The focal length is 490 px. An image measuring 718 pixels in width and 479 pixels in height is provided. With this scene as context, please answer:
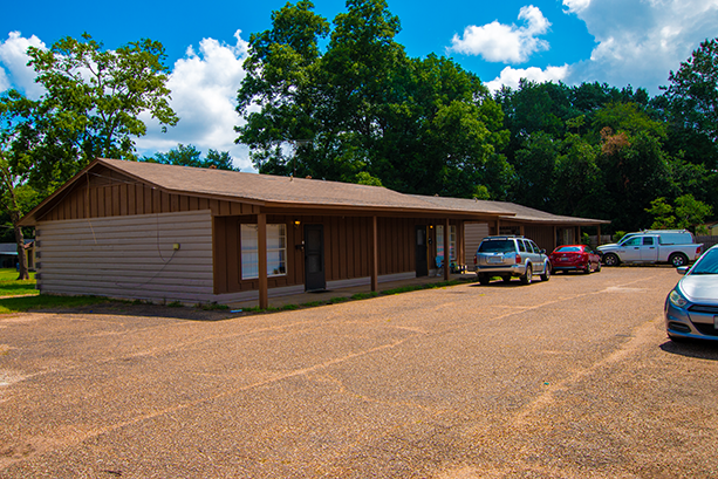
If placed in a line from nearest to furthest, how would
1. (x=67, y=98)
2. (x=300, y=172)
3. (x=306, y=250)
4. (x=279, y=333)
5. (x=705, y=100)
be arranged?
(x=279, y=333) → (x=306, y=250) → (x=67, y=98) → (x=300, y=172) → (x=705, y=100)

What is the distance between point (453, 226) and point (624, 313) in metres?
14.9

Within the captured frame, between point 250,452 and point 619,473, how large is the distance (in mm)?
2692

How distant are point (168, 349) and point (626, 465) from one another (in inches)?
259

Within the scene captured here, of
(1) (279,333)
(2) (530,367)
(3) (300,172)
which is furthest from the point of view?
(3) (300,172)

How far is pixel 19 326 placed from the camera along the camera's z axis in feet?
35.1

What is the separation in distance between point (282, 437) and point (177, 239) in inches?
403

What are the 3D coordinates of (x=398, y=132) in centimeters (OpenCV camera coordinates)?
(321, -862, 3989)

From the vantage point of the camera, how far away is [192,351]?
768 centimetres

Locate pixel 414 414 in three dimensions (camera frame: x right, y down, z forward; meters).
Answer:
(0.52, 1.65, 4.71)

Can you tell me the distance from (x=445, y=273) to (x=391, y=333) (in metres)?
11.1

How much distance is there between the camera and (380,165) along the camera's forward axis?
1459 inches

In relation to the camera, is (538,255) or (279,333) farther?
(538,255)

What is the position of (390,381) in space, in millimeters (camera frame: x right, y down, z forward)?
(369, 1661, 5830)

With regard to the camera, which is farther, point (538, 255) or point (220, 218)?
point (538, 255)

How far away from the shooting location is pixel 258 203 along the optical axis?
1133 centimetres

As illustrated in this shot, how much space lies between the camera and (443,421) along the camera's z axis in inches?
178

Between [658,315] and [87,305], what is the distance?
14.5 m

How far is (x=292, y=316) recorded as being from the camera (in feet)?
36.6

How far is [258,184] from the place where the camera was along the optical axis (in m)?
15.7

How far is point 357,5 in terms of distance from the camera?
128ft

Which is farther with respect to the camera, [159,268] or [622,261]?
[622,261]

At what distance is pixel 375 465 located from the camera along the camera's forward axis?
3654 millimetres
